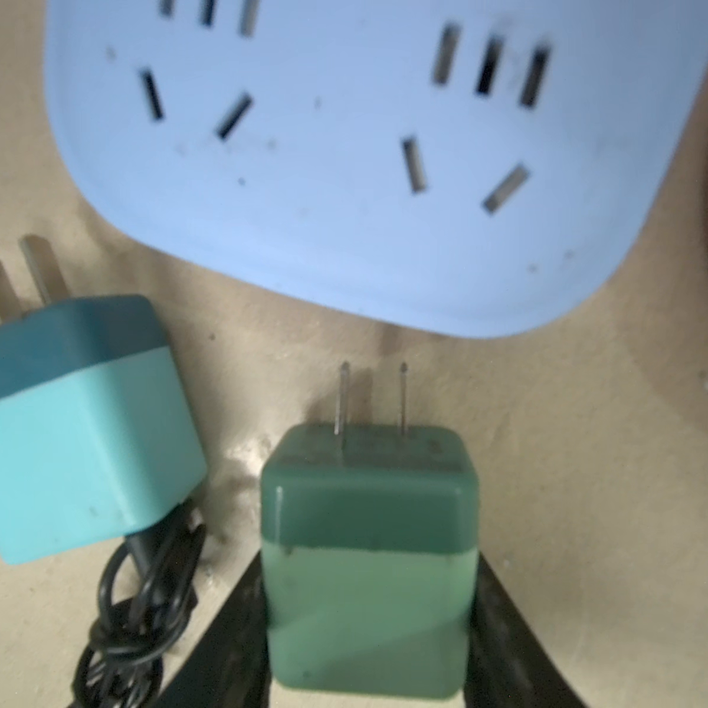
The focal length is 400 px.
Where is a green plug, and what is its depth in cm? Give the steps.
Location: (368, 552)
Edges: (261, 531), (478, 531)
Size in the image = 478 - 261 = 217 px
Physical size ≈ 3.9 cm
Distance from the camera = focal length × physical size / size in the image = 400 × 3.9 / 217 = 7.2 cm
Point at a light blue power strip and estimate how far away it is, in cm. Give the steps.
Location: (377, 160)
Edges: (67, 169), (666, 169)
Size in the image = 666 - 67 = 599 px
Physical size ≈ 9.2 cm
Distance from the camera = focal length × physical size / size in the image = 400 × 9.2 / 599 = 6.1 cm
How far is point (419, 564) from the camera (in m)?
0.07
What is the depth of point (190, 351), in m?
0.10
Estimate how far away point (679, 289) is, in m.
0.08
